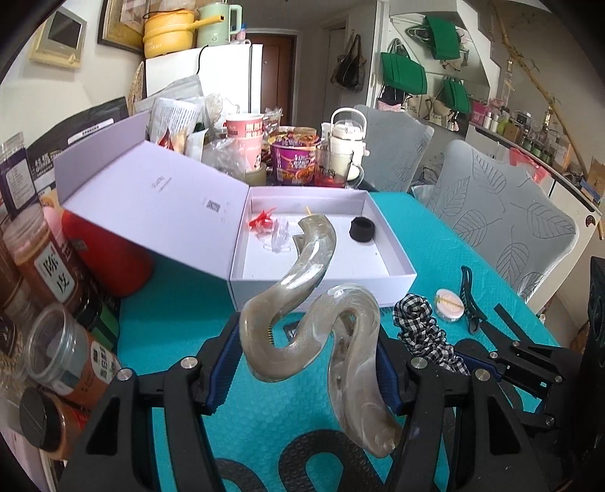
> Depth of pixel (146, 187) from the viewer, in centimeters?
24.1 cm
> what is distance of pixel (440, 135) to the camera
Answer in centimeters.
173.3 cm
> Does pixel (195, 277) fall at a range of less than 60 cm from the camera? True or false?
True
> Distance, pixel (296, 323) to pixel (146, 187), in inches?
10.1 in
